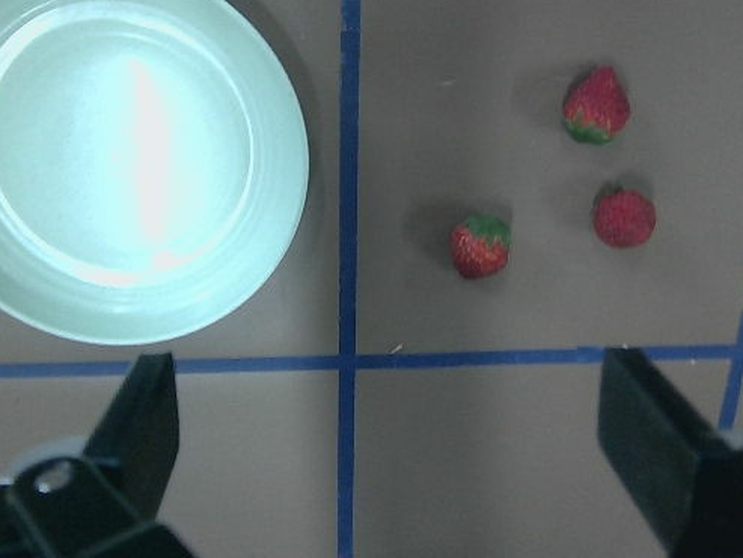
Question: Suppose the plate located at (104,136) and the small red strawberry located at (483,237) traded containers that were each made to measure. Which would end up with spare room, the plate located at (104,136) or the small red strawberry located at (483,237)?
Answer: The small red strawberry

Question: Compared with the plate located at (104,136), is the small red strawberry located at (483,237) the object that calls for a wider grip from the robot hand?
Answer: No

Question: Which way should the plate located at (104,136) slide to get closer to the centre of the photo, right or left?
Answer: Right

